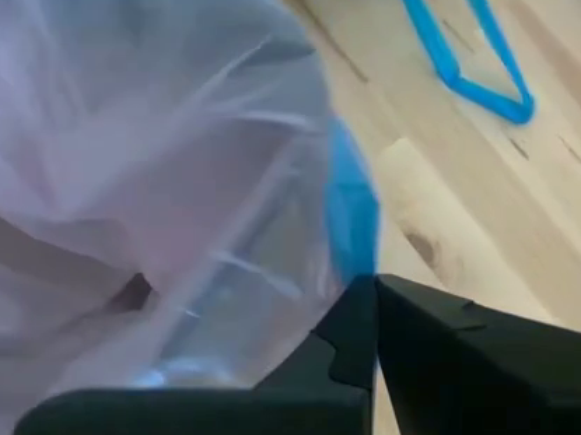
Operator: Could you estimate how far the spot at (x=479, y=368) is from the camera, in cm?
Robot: ~5.8 centimetres.
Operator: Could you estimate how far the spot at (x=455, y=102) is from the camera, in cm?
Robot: ~31.2 centimetres.
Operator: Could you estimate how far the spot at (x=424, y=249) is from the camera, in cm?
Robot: ~30.3 centimetres.
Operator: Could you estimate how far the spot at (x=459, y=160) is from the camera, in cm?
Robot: ~30.7 centimetres.
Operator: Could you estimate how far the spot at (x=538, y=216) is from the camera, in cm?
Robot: ~29.6 centimetres.
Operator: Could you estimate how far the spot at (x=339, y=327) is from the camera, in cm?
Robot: ~7.6 centimetres.
